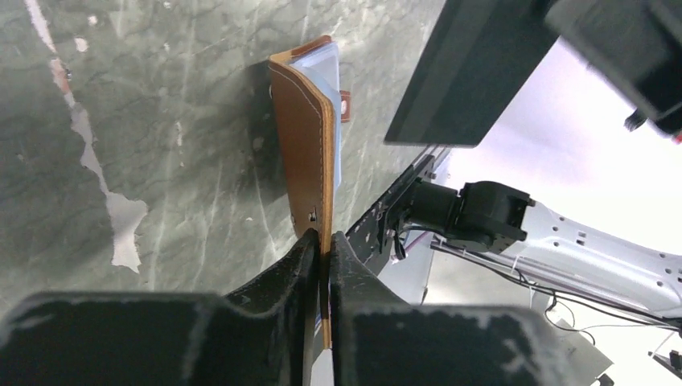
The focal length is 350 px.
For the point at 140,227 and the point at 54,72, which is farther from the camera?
the point at 140,227

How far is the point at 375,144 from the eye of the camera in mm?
353

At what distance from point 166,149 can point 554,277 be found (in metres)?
0.83

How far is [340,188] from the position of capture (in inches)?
12.23

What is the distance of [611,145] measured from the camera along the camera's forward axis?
0.59 meters

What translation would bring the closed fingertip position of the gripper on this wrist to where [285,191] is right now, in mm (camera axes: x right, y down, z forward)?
(-31, -20, 88)

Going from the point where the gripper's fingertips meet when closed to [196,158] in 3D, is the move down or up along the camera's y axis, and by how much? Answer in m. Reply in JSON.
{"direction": "up", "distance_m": 0.035}

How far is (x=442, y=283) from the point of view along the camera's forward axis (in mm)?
953

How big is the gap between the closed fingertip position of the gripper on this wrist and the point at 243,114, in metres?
0.08

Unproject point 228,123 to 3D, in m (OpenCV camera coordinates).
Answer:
(-0.056, -0.036, 0.175)

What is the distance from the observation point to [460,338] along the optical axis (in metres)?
0.03

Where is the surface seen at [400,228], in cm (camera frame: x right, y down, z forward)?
(8.2, 4.5, 46.8)

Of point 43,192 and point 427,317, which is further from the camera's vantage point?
point 43,192

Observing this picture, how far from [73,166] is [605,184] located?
0.77 metres

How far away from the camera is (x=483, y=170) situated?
73.2 cm

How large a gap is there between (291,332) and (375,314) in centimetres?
5.5

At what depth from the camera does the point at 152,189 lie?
5.80 inches

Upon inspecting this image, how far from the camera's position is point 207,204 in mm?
178

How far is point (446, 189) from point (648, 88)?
0.34 metres

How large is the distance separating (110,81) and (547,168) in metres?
0.72

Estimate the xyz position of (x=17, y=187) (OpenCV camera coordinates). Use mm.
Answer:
(-100, -2, 107)

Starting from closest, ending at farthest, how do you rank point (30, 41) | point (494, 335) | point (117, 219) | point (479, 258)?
point (494, 335), point (30, 41), point (117, 219), point (479, 258)

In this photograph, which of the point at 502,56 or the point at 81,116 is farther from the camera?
the point at 502,56

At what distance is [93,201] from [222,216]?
0.07 m

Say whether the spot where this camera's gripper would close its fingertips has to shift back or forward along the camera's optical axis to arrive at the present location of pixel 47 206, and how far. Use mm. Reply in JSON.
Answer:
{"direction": "back", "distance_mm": 34}

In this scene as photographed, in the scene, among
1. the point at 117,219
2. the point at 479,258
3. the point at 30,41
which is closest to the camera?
the point at 30,41

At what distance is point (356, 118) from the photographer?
11.81 inches
